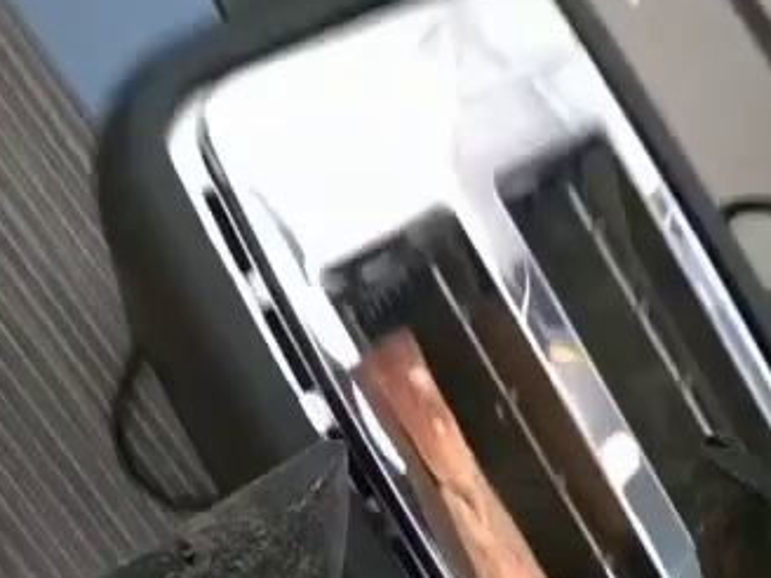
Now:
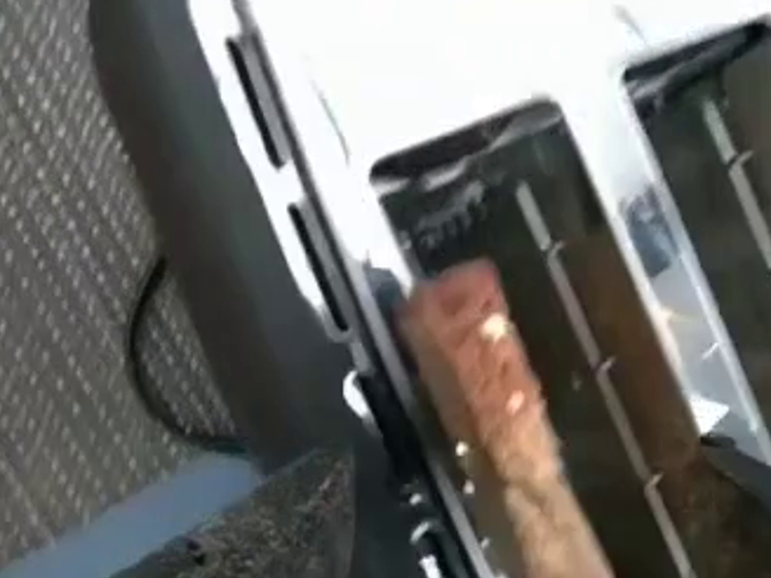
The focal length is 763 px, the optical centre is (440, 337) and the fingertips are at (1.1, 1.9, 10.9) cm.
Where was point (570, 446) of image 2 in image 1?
[483, 456]
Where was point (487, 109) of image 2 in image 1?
[401, 217]
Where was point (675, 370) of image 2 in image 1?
[563, 396]
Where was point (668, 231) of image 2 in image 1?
[542, 292]
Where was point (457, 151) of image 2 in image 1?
[380, 249]
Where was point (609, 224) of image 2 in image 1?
[499, 291]
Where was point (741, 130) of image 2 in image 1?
[597, 207]
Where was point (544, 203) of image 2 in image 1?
[450, 280]
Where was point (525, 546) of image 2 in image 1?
[457, 527]
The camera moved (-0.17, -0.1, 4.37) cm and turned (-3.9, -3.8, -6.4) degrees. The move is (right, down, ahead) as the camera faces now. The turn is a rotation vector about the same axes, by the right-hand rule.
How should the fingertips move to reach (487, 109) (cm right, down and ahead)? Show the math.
Same point in image 1: (401, 217)
Lens distortion: small
Corrected for the turn = (401, 217) rotated by (3.9, 3.8, 6.4) degrees = (468, 162)
Shift in y = 162 - 109 = 53 px
Pixels from centre = 162 - 337 = -175 px
Depth = (focal length * move down - pixels from centre * move ahead) / shift = (763 * (-0.1) - (-175) * 4.37) / 53 = (-76.3 - (-764.75)) / 53 = 688.45 / 53 = 13.0 cm
Right of the camera = (x - centre x) * depth / focal length = (487 - 440) * 13.0 / 763 = 0.8 cm
Down from the camera = (y - centre y) * depth / focal length = (109 - 337) * 13.0 / 763 = -3.9 cm
Offset = (right, down, depth) - fingertips = (0.8, -3.9, 13.0) - (1.1, 1.9, 10.9) = (-0.3, -5.8, 2.1) cm
Would closing now pinch that exact spot? no
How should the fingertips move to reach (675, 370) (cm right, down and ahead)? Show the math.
Same point in image 1: (563, 396)
Lens distortion: small
Corrected for the turn = (563, 396) rotated by (3.9, 3.8, 6.4) degrees = (610, 361)
Shift in x = 610 - 675 = -65 px
Pixels from centre = 610 - 440 = 170 px
Depth = (focal length * move right - pixels from centre * move ahead) / shift = (763 * (-0.17) - 170 * 4.37) / (-65) = (-129.71 - 742.9) / (-65) = -872.61 / (-65) = 13.4 cm
Right of the camera = (x - centre x) * depth / focal length = (675 - 440) * 13.4 / 763 = 4.1 cm
Down from the camera = (y - centre y) * depth / focal length = (370 - 337) * 13.4 / 763 = 0.6 cm
Offset = (right, down, depth) - fingertips = (4.1, 0.6, 13.4) - (1.1, 1.9, 10.9) = (3.0, -1.3, 2.5) cm
Would closing now pinch that exact spot? no
